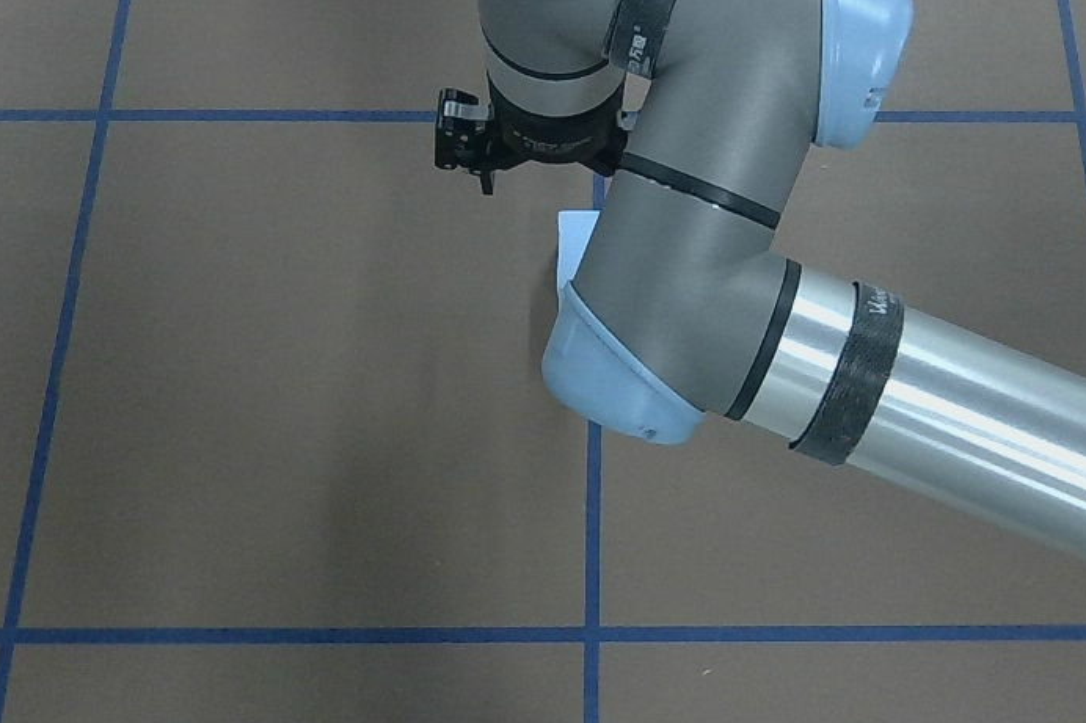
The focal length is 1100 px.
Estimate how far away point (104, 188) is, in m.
0.867
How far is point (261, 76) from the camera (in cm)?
90.9
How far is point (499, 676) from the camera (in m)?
0.748
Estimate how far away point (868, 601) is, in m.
0.766
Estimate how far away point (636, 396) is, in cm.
45.5
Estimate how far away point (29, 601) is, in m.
0.761
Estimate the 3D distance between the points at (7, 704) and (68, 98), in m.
0.461
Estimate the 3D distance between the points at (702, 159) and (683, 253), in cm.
3.9
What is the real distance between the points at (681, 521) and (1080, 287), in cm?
36.1
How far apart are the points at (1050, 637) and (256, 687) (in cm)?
54.5
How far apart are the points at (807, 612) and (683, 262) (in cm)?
41.4
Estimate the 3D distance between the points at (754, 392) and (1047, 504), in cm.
12.9
